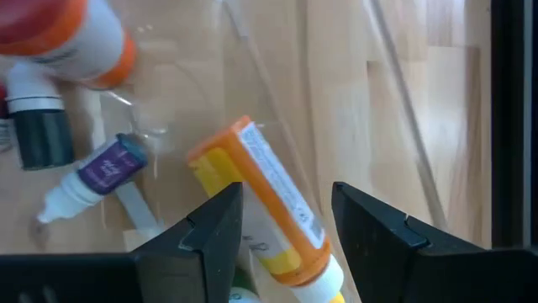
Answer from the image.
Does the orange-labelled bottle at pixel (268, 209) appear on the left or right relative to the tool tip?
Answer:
Left
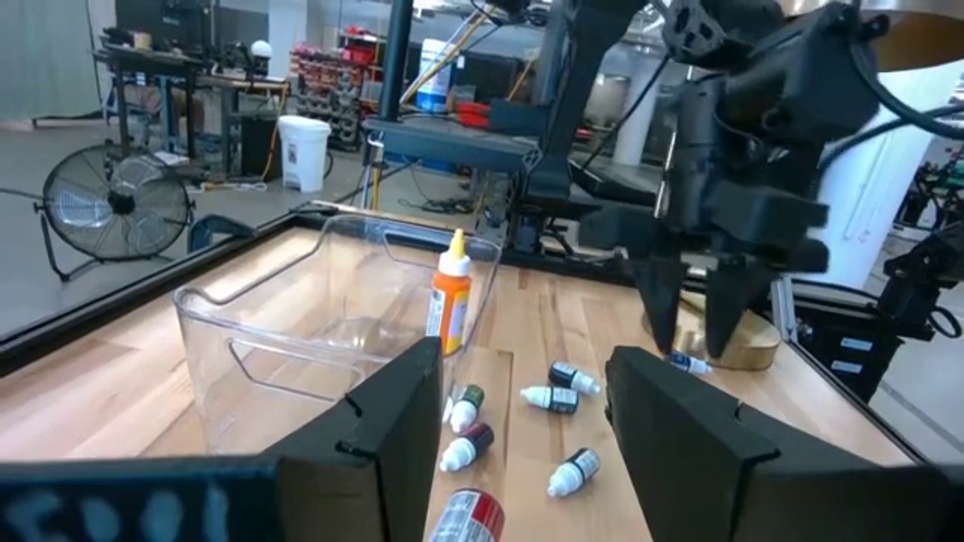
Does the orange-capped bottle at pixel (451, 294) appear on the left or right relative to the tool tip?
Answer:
Left
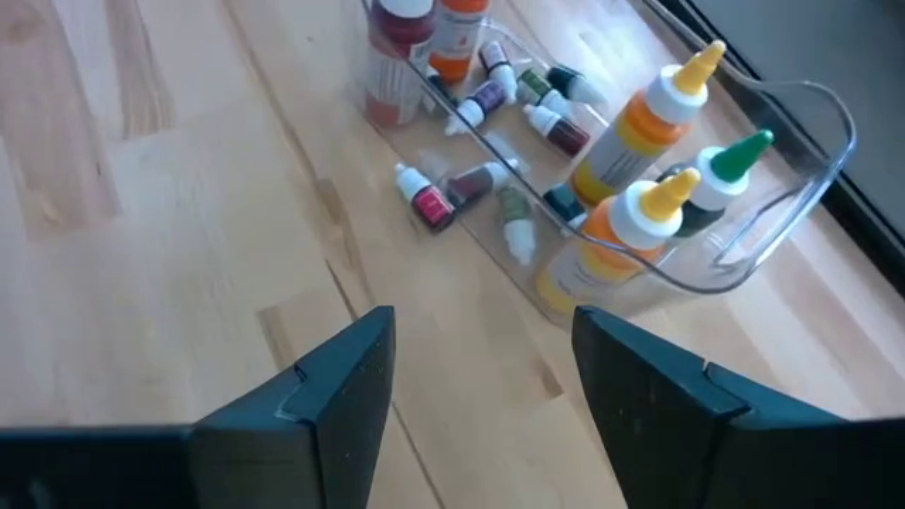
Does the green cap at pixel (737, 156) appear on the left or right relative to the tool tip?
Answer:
Right
